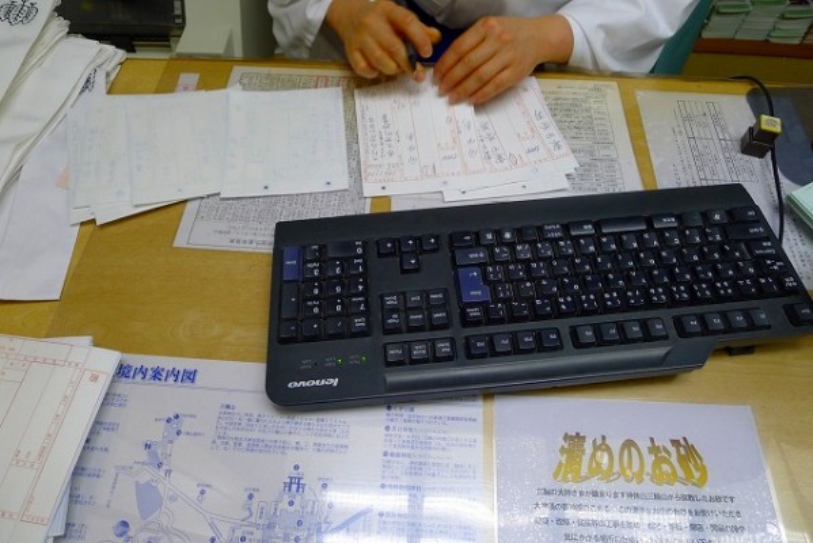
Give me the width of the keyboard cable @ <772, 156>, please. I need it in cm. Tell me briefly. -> The keyboard cable @ <772, 156> is approximately 0.4 cm in width.
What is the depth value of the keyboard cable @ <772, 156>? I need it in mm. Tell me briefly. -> The keyboard cable @ <772, 156> lies at roughly 705 mm from the camera.
